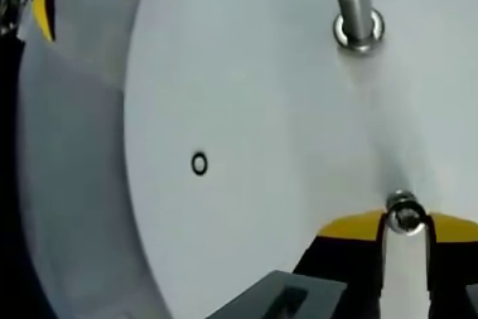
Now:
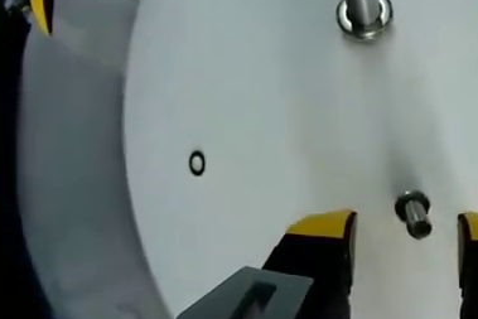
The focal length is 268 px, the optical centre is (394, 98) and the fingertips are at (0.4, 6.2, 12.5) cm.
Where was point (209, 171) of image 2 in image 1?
[210, 172]
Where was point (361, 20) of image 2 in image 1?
[356, 36]
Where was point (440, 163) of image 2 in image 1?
[428, 168]
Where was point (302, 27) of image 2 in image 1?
[299, 38]
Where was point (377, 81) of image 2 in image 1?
[369, 91]
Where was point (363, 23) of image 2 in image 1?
[358, 38]
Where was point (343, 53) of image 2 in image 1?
[338, 64]
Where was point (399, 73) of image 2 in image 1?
[389, 83]
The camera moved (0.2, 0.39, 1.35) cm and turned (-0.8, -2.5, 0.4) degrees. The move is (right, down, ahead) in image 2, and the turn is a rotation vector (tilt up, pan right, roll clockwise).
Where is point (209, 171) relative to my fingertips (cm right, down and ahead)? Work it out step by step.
Same point in image 1: (210, 172)
Lens distortion: large, but it has little effect on this depth
With the camera's turn undone = (210, 172) rotated by (0.8, 2.5, -0.4) degrees = (228, 167)
Parallax in x = 228 - 209 = 19 px
Pixels from centre = 228 - 394 = -166 px
Depth = (focal length * move right - pixels from centre * move ahead) / parallax = (268 * 0.2 - (-166) * 1.35) / 19 = (53.6 - (-224.1)) / 19 = 277.7 / 19 = 14.6 cm
Right of the camera ~ -12.6 cm
Down from the camera ~ 5.0 cm
From the fingertips = (right, down, depth) - fingertips = (-12.6, 5.0, 14.6) - (0.4, 6.2, 12.5) = (-13.0, -1.2, 2.1) cm
Between the fingers? no
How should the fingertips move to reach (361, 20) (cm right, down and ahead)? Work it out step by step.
Same point in image 1: (356, 36)
Lens distortion: small
With the camera's turn undone = (356, 36) rotated by (0.8, 2.5, -0.4) degrees = (367, 33)
Parallax in y = 33 - 20 = 13 px
Pixels from centre = 33 - 98 = -65 px
Depth = (focal length * move down - pixels from centre * move ahead) / parallax = (268 * 0.39 - (-65) * 1.35) / 13 = (104.52 - (-87.75)) / 13 = 192.27 / 13 = 14.8 cm
Right of the camera ~ -1.9 cm
Down from the camera ~ -4.5 cm
From the fingertips = (right, down, depth) - fingertips = (-1.9, -4.5, 14.8) - (0.4, 6.2, 12.5) = (-2.3, -10.7, 2.3) cm
Between the fingers? no
